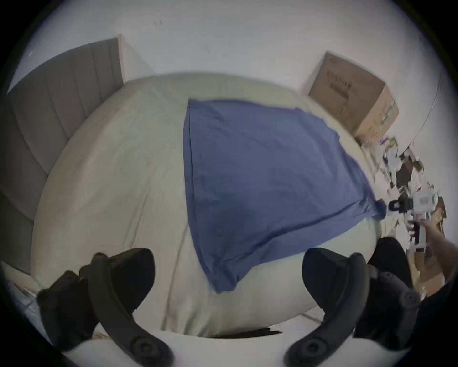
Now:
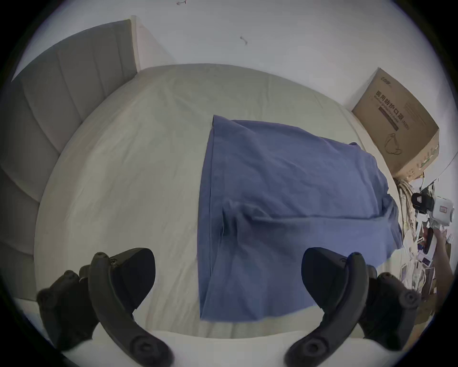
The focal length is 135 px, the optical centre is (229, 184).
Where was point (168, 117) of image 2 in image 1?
[161, 105]
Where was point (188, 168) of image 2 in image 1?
[178, 124]
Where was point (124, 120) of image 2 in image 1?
[129, 110]
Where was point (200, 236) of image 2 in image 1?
[188, 148]
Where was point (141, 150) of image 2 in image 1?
[147, 121]
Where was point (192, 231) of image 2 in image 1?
[183, 147]
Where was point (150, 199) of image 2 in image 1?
[156, 138]
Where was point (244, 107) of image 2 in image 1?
[209, 96]
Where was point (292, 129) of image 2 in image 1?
[243, 105]
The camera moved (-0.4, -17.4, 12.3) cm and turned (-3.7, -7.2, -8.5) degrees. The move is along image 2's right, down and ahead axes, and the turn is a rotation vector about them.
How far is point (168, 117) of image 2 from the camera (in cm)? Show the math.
In image 1: (161, 105)
Lens distortion: too large to triangulate
Depth ≈ 26.5 cm
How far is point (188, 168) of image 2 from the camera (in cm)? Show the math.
In image 1: (178, 124)
Lens distortion: too large to triangulate
Depth ≈ 20.8 cm
